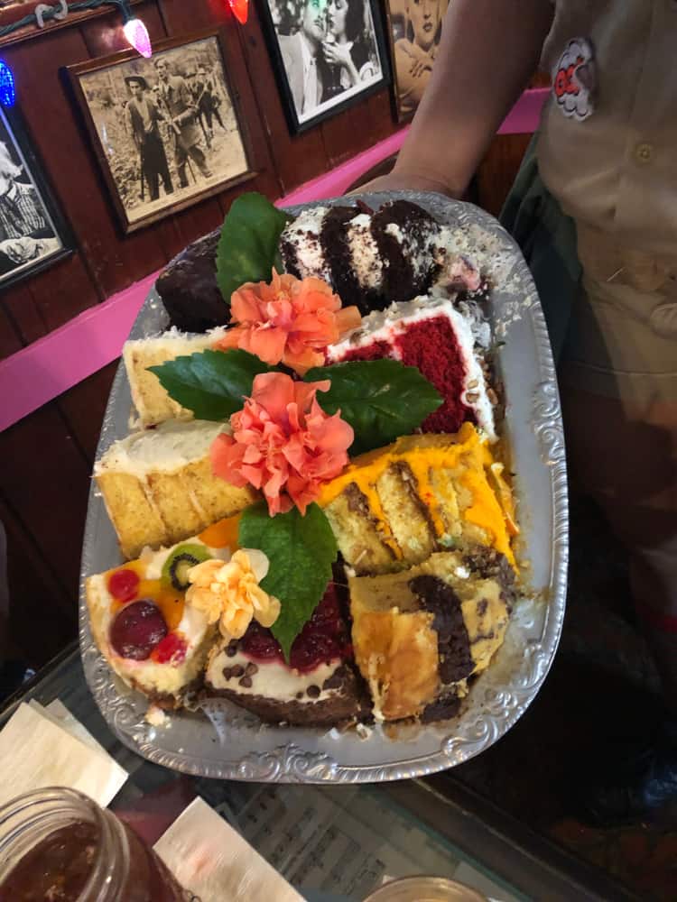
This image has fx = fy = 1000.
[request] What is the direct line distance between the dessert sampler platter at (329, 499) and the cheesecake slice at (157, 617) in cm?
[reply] 15 cm.
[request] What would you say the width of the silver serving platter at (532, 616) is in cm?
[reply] 36 cm.
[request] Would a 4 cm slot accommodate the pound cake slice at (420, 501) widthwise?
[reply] No.
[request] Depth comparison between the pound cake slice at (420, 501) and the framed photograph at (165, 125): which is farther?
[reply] The framed photograph.
